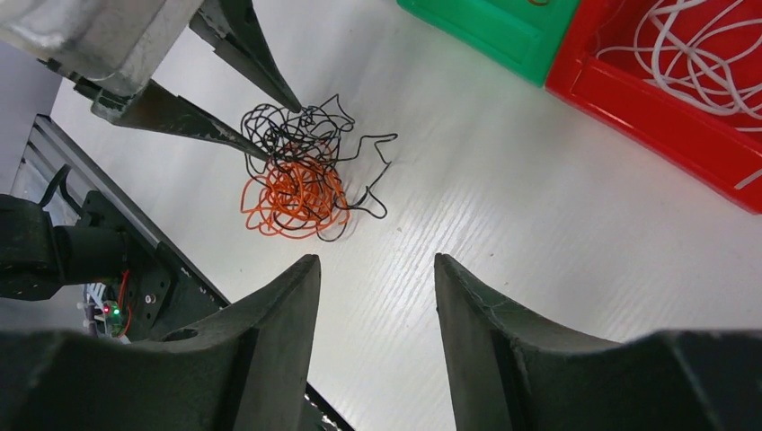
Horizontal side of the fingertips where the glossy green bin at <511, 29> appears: right
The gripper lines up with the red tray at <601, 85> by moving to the right.
